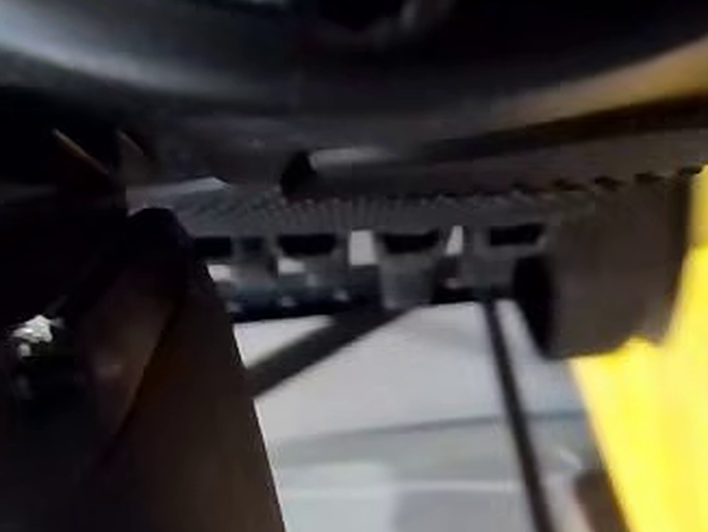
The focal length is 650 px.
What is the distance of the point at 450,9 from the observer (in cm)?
5.3

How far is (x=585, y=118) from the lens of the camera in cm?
6.3

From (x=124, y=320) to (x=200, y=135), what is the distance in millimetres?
18

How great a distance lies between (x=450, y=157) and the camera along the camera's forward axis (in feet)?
0.223

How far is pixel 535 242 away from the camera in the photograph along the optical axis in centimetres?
9.8

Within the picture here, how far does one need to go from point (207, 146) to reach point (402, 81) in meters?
0.019

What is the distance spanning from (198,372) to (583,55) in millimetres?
45

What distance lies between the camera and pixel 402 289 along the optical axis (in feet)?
0.411

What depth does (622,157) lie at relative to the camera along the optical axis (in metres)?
0.069

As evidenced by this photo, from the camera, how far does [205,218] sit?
82 millimetres

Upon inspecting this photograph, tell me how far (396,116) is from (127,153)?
0.026 metres

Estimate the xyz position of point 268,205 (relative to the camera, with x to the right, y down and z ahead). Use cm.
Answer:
(-1.0, -0.7, 7.8)

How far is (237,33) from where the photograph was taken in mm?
52

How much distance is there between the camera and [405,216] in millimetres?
81

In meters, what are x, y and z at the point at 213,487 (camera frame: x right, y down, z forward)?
(-0.015, 0.023, 0.066)

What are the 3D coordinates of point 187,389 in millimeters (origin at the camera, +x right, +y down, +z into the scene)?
(-17, 13, 64)

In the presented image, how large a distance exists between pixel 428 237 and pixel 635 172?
0.097 ft
